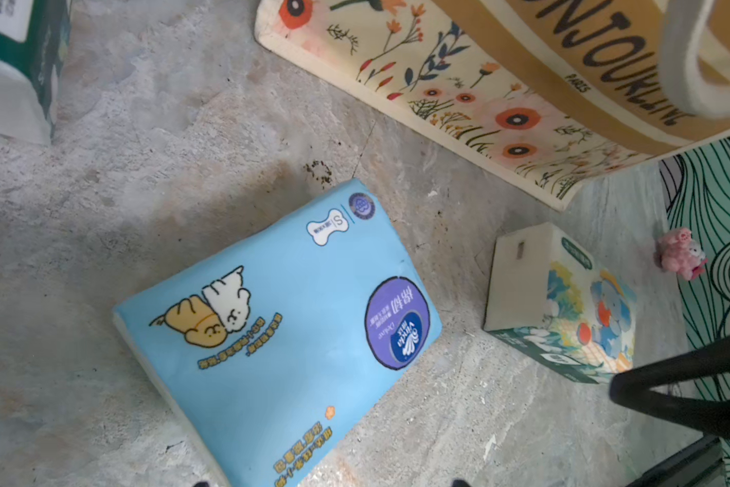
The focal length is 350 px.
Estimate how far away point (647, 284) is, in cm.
49.2
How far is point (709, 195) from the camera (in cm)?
57.9
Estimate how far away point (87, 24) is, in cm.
18.2
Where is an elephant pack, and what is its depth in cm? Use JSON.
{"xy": [558, 305], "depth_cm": 26.6}
